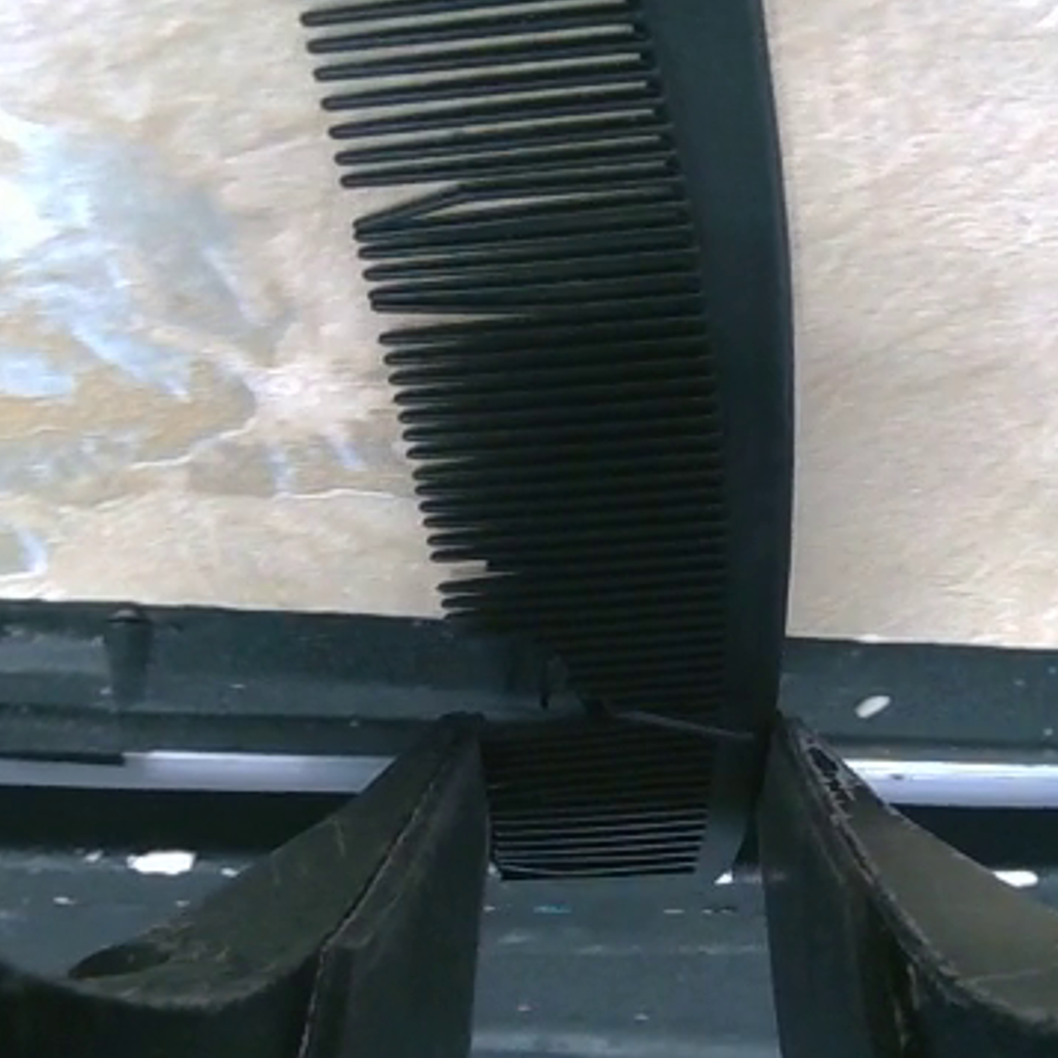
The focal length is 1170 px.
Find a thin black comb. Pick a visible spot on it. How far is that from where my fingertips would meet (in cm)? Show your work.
Where the fingertips would meet: at (629, 742), depth ≈ 14.9 cm
Thin black comb: at (540, 48), depth ≈ 8.6 cm
Ahead = object depth - fingertip depth = 8.6 - 14.9 = -6.3 cm
Right of the fingertips ≈ -0.6 cm
Down from the fingertips ≈ -5.9 cm
Straight-line distance = sqrt(ahead^2 + right^2 + down^2) = sqrt((-6.3)^2 + (-0.6)^2 + (-5.9)^2) = 8.7 cm
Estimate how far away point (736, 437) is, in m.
0.109
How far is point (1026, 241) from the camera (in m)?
0.100
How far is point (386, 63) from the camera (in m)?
0.086
